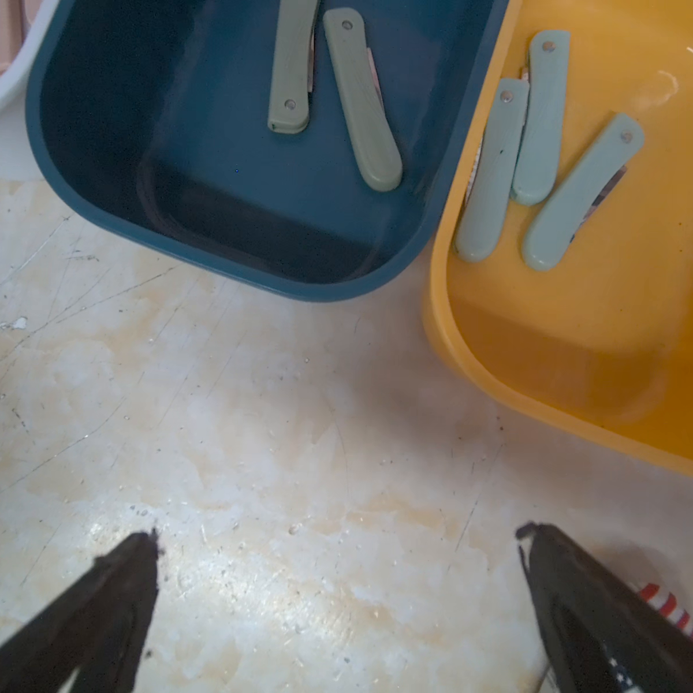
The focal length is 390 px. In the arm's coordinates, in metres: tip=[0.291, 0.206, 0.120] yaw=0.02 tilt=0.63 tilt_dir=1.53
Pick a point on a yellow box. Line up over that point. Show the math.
Yellow box: at (436, 318)
Where the gripper would land: (329, 484)
Error right in the picture ≈ 0.038 m
Error up in the picture ≈ 0.068 m
Picture right, in the arm's axes = (cos(yaw), sin(yaw)) = (cos(0.02), sin(0.02)) = (1.000, 0.020)
Picture up, in the arm's axes = (-sin(yaw), cos(yaw)) = (-0.020, 1.000)
Move = error right · picture right + error up · picture up = 0.038 · (1.000, 0.020) + 0.068 · (-0.020, 1.000) = (0.037, 0.069) m
Target = tip + move = (0.291, 0.206) + (0.037, 0.069) = (0.328, 0.275) m
Distance to move = √(0.037² + 0.069²) = 0.078 m
Lined up before the move (within 0.02 m)? 0.078 ≥ 0.02, so no
